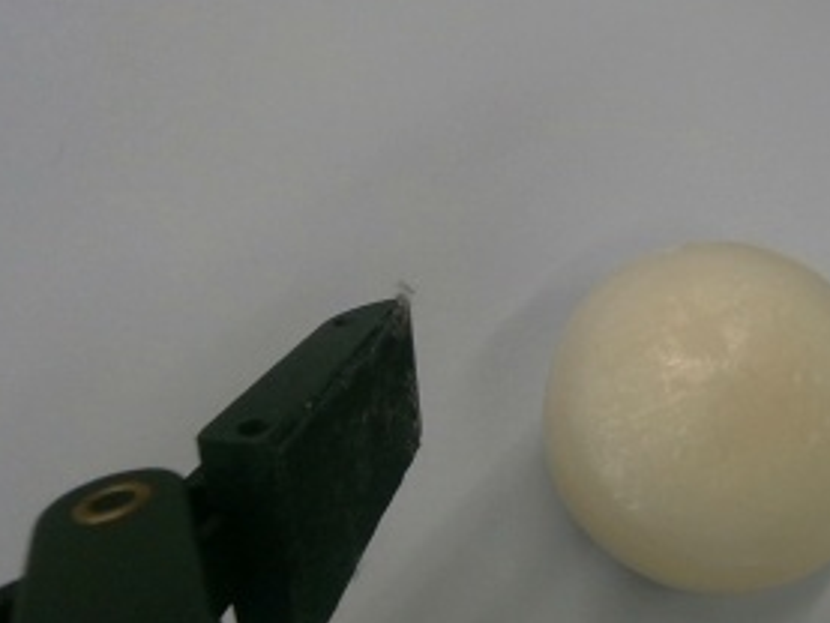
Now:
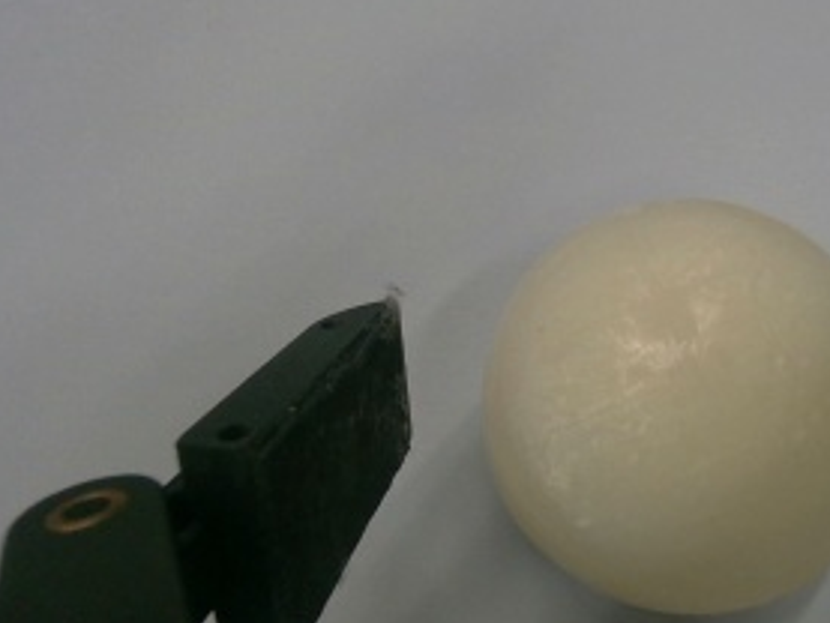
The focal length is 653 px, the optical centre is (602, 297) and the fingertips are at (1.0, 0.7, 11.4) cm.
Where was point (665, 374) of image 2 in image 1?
[702, 385]
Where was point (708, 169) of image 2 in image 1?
[730, 215]
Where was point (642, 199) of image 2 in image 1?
[673, 240]
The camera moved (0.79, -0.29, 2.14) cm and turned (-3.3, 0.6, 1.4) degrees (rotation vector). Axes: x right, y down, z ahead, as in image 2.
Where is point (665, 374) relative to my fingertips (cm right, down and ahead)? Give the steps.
In image 1: (702, 385)
Lens distortion: small
Without the rotation = (702, 385) rotated by (3.3, -0.6, -1.4) degrees = (696, 344)
Parallax in x = 696 - 665 = 31 px
Pixels from centre = 696 - 602 = 94 px
Depth = (focal length · move right - pixels from centre · move ahead) / parallax = (653 · 0.79 - 94 · 2.14) / 31 = (515.87 - 201.16) / 31 = 314.71 / 31 = 10.2 cm
Right of the camera = (x - centre x) · depth / focal length = (665 - 602) · 10.2 / 653 = 1.0 cm
Down from the camera = (y - centre y) · depth / focal length = (374 - 297) · 10.2 / 653 = 1.2 cm
Offset = (right, down, depth) - fingertips = (1.0, 1.2, 10.2) - (1.0, 0.7, 11.4) = (0.0, 0.5, -1.2) cm
Between the fingers? yes
